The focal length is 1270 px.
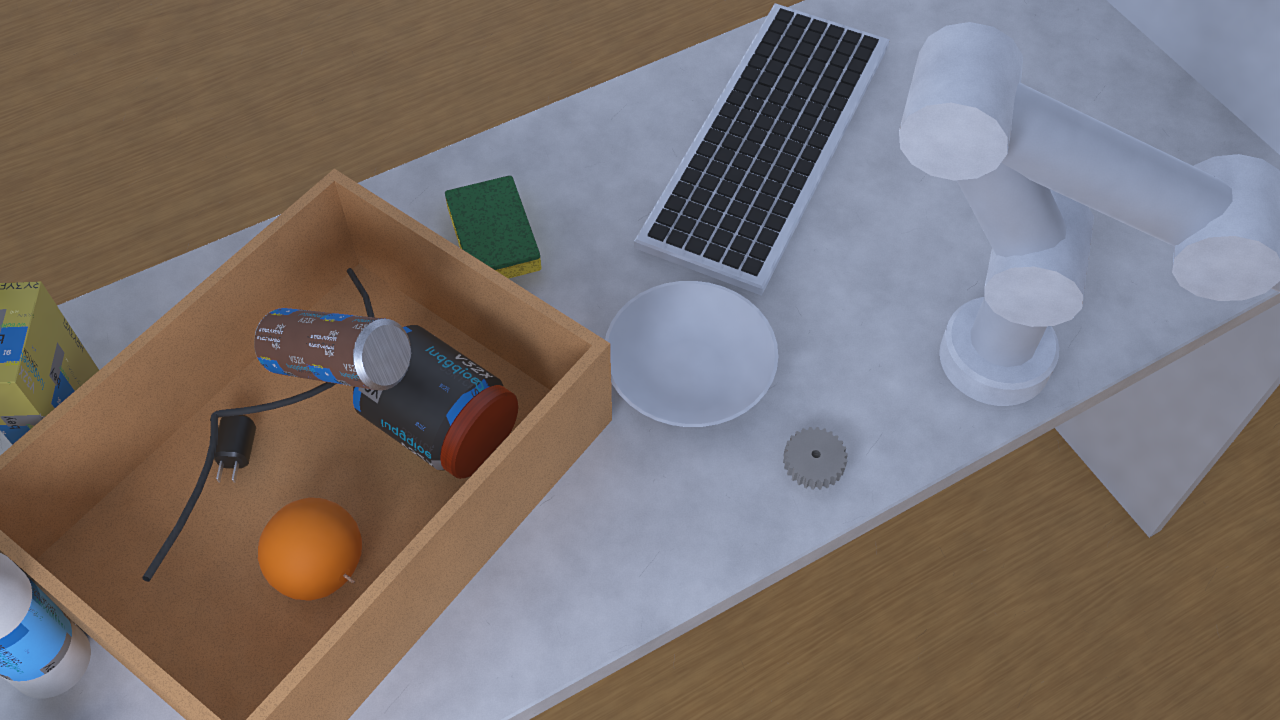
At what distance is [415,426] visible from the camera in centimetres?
98.9

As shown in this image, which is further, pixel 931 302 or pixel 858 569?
pixel 858 569

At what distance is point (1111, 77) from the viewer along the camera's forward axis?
4.359 ft

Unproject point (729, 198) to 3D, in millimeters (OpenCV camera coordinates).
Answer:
(85, -154, 1215)

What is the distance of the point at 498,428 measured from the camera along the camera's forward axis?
102.3 centimetres

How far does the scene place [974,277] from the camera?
1.187 metres

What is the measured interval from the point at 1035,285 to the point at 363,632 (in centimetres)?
56.3

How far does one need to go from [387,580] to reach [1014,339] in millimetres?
543

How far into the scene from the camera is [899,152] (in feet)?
4.168

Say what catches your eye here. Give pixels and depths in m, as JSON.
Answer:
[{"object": "gear", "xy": [815, 458], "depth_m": 1.067}, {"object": "bowl", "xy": [691, 353], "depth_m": 1.135}]

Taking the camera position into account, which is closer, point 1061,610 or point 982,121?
point 982,121

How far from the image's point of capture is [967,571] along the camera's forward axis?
1.727 metres

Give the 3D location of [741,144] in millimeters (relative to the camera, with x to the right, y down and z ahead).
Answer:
(100, -213, 1256)

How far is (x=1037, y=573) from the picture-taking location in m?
1.725

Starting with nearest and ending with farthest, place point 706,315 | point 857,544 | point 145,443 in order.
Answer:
point 145,443, point 706,315, point 857,544

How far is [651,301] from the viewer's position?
1.138 m

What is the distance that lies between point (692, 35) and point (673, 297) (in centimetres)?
125.9

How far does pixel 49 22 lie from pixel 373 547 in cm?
169.9
